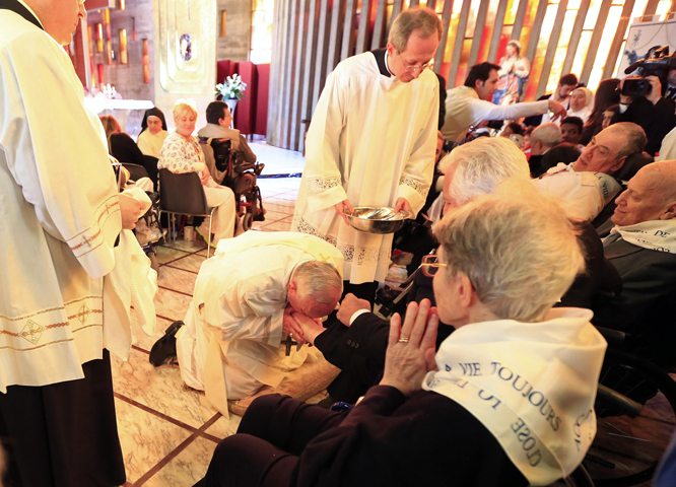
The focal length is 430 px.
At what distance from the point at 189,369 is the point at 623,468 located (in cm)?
225

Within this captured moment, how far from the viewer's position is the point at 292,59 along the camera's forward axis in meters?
13.8

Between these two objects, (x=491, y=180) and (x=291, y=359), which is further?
(x=291, y=359)

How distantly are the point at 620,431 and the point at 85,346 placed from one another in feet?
8.72

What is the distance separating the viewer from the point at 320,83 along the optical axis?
1307cm

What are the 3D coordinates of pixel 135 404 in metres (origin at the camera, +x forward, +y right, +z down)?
(2.19, -1.03, 0.81)

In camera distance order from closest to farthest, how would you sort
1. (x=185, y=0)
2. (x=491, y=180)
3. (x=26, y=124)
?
(x=26, y=124) < (x=491, y=180) < (x=185, y=0)

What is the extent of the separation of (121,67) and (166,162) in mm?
12797

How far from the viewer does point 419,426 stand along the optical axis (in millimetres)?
840

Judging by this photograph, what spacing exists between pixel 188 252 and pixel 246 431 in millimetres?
3271

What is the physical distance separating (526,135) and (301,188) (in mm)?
3857

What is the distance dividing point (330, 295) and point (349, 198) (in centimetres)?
101

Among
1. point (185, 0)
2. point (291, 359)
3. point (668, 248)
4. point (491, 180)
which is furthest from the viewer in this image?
point (185, 0)

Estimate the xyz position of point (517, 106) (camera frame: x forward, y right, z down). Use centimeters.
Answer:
(342, 142, -109)

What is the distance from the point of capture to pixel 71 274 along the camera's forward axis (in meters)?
1.37

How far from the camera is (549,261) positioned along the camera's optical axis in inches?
34.0

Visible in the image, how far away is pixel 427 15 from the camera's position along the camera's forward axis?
2.12 metres

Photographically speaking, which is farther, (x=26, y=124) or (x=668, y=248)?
(x=668, y=248)

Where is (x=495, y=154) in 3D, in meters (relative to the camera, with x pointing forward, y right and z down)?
(1.57, 0.57, -0.32)

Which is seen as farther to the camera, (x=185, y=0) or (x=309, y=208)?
(x=185, y=0)

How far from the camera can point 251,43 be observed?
16.4 metres

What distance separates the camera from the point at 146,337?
2795mm

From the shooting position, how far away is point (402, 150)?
2.65 meters
